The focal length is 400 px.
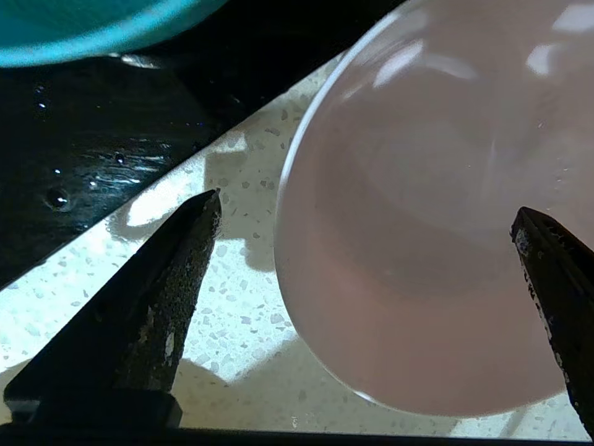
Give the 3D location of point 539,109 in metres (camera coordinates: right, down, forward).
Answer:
(0.087, -0.041, 0.137)

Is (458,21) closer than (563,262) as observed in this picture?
No

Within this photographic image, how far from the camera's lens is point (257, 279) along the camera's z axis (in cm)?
14.8

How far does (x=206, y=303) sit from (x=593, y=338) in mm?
119

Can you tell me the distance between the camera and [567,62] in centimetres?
12.8

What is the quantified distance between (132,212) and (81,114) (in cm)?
3.1

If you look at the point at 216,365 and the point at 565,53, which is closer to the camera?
the point at 565,53

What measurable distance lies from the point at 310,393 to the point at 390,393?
0.064 metres

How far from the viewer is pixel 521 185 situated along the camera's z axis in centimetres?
14.7

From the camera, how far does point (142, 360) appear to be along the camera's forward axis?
73mm

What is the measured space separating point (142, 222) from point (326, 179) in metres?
0.062

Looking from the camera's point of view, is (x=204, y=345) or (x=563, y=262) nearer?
(x=563, y=262)

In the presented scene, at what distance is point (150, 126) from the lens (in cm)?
12.3

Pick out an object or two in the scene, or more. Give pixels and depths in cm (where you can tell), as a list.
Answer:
- pale pink bowl (490, 204): 15.0 cm
- light blue bowl (57, 31)

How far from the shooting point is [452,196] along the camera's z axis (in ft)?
0.484

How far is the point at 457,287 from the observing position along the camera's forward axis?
15.8 cm

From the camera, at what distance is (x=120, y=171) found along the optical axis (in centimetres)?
12.6

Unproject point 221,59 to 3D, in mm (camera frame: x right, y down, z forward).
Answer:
(-21, -47, 119)
